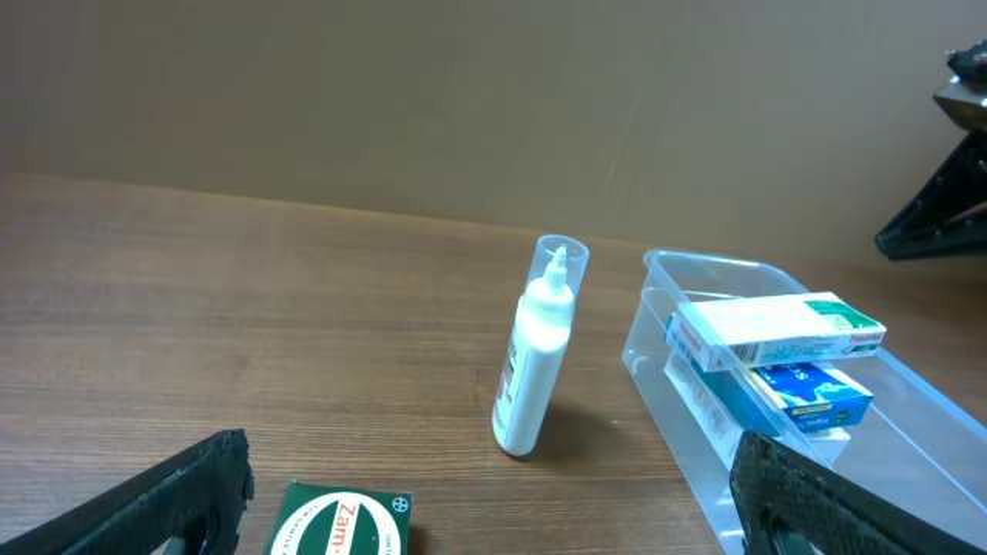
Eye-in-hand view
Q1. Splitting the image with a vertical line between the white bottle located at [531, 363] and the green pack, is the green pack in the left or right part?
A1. left

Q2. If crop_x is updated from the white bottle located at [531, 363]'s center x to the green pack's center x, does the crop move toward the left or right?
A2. left

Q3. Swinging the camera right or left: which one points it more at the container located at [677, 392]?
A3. right

